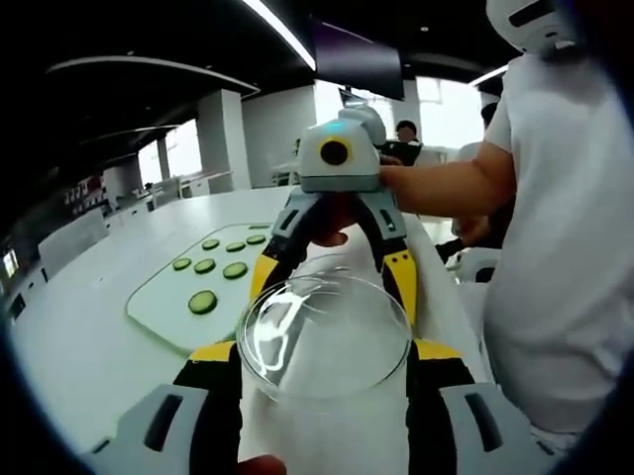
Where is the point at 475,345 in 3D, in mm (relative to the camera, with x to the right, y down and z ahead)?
(119, 83, 117)

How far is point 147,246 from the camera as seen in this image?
36.3 cm

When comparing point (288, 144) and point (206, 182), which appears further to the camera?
point (288, 144)

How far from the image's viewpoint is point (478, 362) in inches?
4.01

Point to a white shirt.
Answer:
[555,257]

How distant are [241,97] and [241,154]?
1.636 metres

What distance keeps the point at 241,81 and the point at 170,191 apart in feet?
9.159

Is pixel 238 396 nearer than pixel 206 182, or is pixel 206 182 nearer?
pixel 238 396

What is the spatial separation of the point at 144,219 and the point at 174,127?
565.1 centimetres

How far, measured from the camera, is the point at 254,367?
0.093 meters

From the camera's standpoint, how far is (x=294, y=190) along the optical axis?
0.691 ft

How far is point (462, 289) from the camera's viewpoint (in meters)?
0.331

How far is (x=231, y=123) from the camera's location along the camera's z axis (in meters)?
3.550

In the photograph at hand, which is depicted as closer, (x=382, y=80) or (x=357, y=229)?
(x=357, y=229)

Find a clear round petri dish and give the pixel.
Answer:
[325, 336]

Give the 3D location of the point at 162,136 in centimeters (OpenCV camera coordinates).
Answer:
(-480.4, -311.0, 427.4)

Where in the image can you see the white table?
(69, 346)

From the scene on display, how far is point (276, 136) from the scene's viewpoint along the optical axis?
4.383 m

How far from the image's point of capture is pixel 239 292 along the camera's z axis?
202 mm

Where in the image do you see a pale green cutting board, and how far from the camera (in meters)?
[163, 297], 0.194 meters

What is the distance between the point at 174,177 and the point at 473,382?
2907mm
